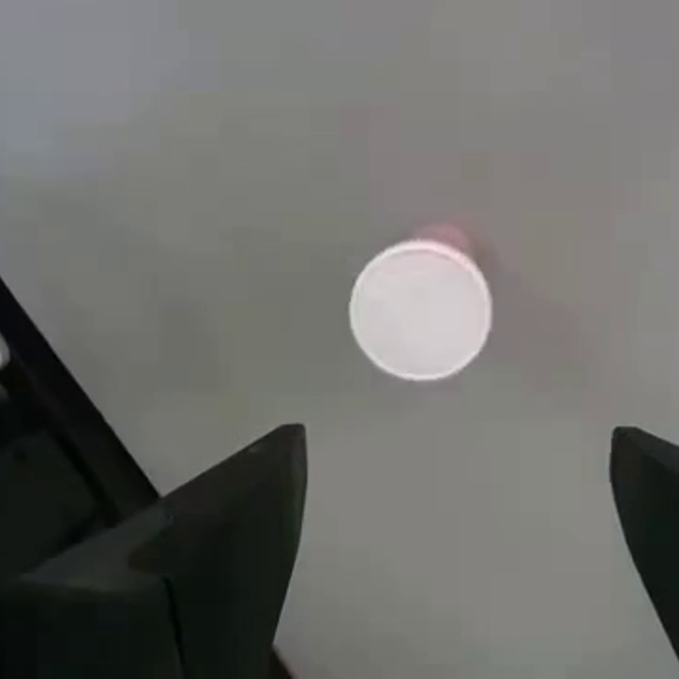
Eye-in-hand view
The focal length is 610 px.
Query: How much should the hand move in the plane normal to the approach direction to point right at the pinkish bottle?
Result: 0.3 inches to the left and 0.7 inches up
